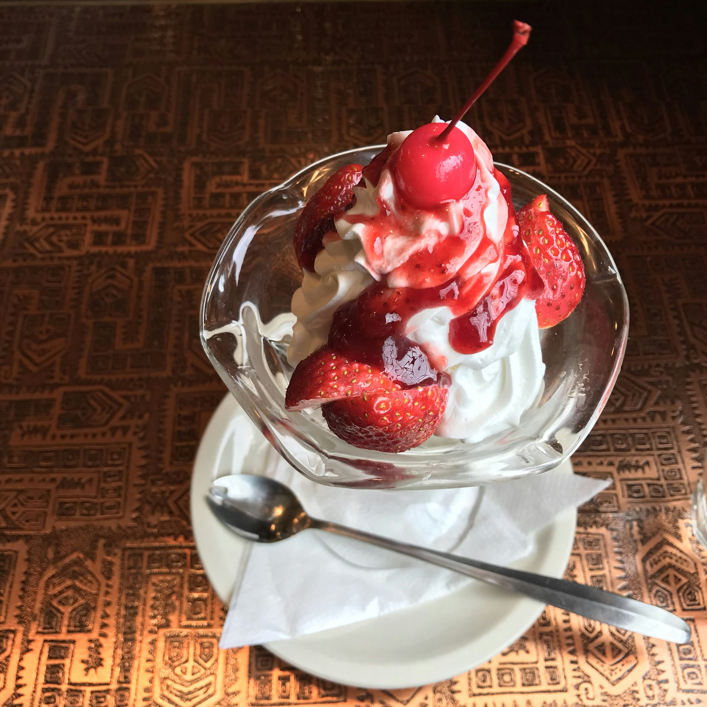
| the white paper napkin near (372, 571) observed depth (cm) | 34 |
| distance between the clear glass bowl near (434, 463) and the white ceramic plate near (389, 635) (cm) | 7 |
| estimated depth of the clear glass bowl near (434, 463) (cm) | 30 |
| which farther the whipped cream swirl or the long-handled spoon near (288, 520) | long-handled spoon |
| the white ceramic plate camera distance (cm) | 33 |
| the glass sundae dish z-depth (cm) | 28 |
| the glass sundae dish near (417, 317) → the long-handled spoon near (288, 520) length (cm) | 11 |
